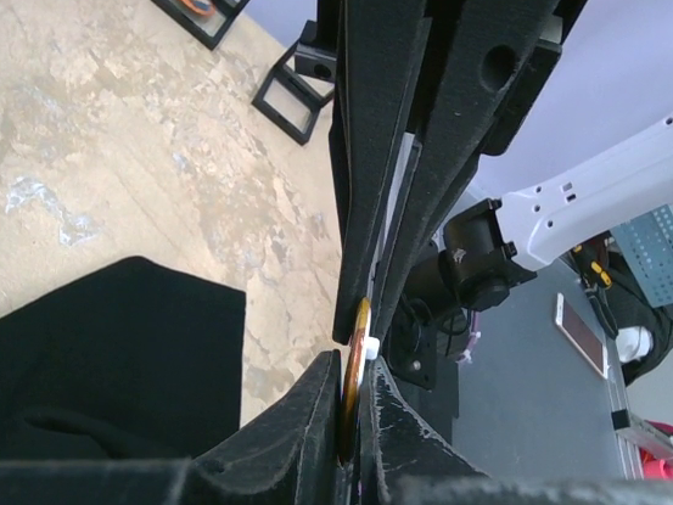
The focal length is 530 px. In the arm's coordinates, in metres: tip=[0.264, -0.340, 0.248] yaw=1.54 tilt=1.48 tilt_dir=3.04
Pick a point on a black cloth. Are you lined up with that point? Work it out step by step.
Black cloth: pixel (96, 376)
Spot straight below the gripper: (87, 501)
Gap right in the picture ≈ -0.018 m
Gap up in the picture ≈ 0.068 m
Picture right, in the arm's axes = (cos(yaw), sin(yaw)) = (cos(1.54), sin(1.54)) = (0.031, 1.000)
Picture up, in the arm's axes = (-sin(yaw), cos(yaw)) = (-1.000, 0.031)
Move = gap right · picture right + gap up · picture up = -0.018 · (0.031, 1.000) + 0.068 · (-1.000, 0.031) = (-0.069, -0.016) m
Target = tip + move = (0.264, -0.340) + (-0.069, -0.016) = (0.195, -0.356) m
Length of the move = √((-0.069)² + (-0.016)²) = 0.071 m
Lined up (within 0.02 m)? 0.071 ≥ 0.02, so no
